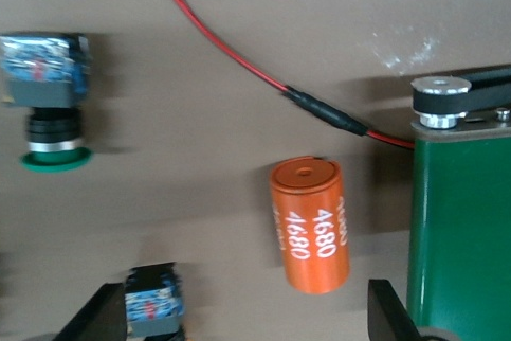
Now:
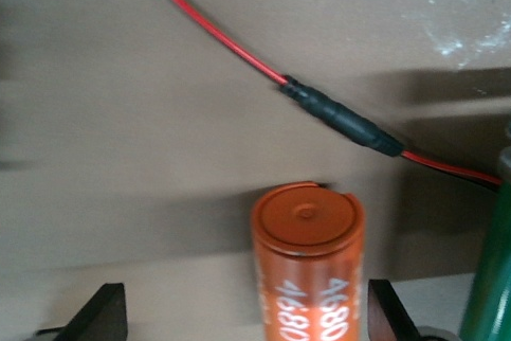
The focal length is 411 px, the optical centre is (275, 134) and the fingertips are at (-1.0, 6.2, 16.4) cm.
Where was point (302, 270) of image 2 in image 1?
[300, 203]
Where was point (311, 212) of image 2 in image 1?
[307, 172]
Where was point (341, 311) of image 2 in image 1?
[329, 235]
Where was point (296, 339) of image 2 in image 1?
[302, 256]
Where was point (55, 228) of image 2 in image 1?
[146, 192]
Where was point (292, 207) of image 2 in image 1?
[295, 169]
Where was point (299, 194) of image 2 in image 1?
[301, 163]
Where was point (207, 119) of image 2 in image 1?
[240, 116]
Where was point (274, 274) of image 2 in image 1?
[284, 209]
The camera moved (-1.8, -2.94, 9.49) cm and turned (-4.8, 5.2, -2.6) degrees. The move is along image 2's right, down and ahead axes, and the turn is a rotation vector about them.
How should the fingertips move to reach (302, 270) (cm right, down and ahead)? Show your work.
Same point in image 1: (300, 203)
Lens distortion: small
Corrected for the turn = (300, 203) rotated by (4.8, -5.2, 2.6) degrees = (260, 168)
Disparity in y = 168 − 270 = -102 px
Pixels from centre = 168 − 134 = 34 px
Depth = (focal length × move down − pixels from centre × move ahead) ÷ disparity = (411 × (-2.94) − 34 × 9.49) ÷ (-102) = (-1208.34 − 322.66) ÷ (-102) = -1531 ÷ (-102) = 15.0 cm
Right of the camera = (x − centre x) × depth ÷ focal length = (302 − 275) × 15.0 ÷ 411 = 1.0 cm
Down from the camera = (y − centre y) × depth ÷ focal length = (270 − 134) × 15.0 ÷ 411 = 5.0 cm
Offset = (right, down, depth) − fingertips = (1.0, 5.0, 15.0) − (-1.0, 6.2, 16.4) = (2.0, -1.2, -1.4) cm
Between the fingers? maybe
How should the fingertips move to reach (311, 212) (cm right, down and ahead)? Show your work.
Same point in image 1: (307, 172)
Lens distortion: small
Corrected for the turn = (307, 172) rotated by (4.8, -5.2, 2.6) degrees = (269, 138)
Disparity in y = 138 − 212 = -74 px
Pixels from centre = 138 − 134 = 4 px
Depth = (focal length × move down − pixels from centre × move ahead) ÷ disparity = (411 × (-2.94) − 4 × 9.49) ÷ (-74) = (-1208.34 − 37.96) ÷ (-74) = -1246.3 ÷ (-74) = 16.8 cm
Right of the camera = (x − centre x) × depth ÷ focal length = (311 − 275) × 16.8 ÷ 411 = 1.5 cm
Down from the camera = (y − centre y) × depth ÷ focal length = (212 − 134) × 16.8 ÷ 411 = 3.2 cm
Offset = (right, down, depth) − fingertips = (1.5, 3.2, 16.8) − (-1.0, 6.2, 16.4) = (2.5, -3.0, 0.4) cm
Between the fingers? no
